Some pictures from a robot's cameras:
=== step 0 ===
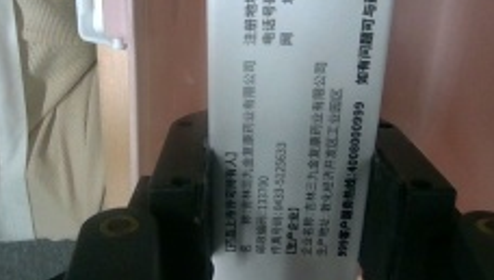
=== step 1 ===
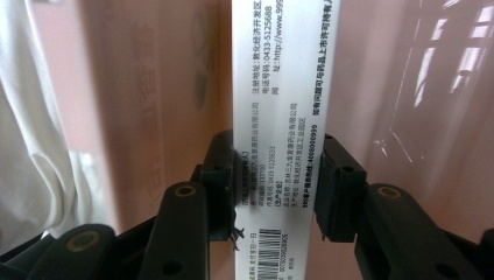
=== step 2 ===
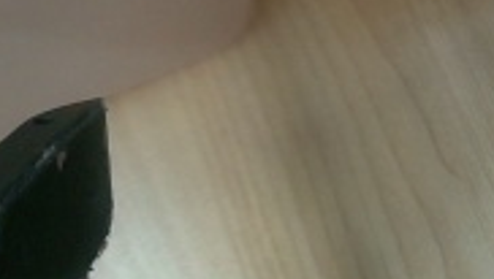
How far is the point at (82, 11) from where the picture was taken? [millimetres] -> I'd say 123 millimetres.
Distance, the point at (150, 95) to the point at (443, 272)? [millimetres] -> approx 122 millimetres
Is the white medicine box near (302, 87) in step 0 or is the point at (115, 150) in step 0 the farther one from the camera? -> The point at (115, 150) in step 0.
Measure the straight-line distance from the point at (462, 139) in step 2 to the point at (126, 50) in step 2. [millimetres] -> Roughly 123 millimetres in a straight line.
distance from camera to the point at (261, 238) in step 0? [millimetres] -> Roughly 94 millimetres from the viewpoint.
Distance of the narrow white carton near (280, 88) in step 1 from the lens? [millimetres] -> 79 millimetres from the camera.
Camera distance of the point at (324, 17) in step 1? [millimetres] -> Close to 71 millimetres.
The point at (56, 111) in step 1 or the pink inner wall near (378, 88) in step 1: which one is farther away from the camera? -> That's the point at (56, 111) in step 1.
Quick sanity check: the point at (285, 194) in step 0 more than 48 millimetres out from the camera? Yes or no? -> Yes
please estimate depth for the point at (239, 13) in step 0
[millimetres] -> Approximately 78 millimetres.
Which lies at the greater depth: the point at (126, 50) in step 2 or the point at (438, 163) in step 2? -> The farther one is the point at (438, 163) in step 2.
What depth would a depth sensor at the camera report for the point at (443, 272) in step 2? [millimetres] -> The point at (443, 272) in step 2 sits about 207 millimetres away.
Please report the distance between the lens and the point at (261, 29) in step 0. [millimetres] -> Roughly 79 millimetres from the viewpoint.
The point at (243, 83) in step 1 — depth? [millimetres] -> 79 millimetres or so.
